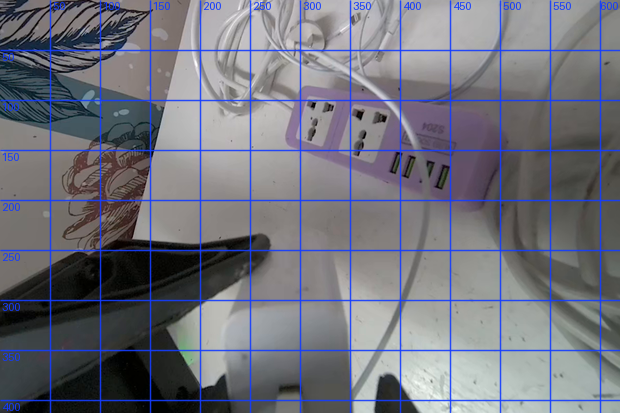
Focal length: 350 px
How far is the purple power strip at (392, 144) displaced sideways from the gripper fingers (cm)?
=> 5.7cm right
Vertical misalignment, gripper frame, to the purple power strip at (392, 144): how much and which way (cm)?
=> 1.3cm up
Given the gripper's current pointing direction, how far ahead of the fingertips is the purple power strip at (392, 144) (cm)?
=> roughly 14.7cm
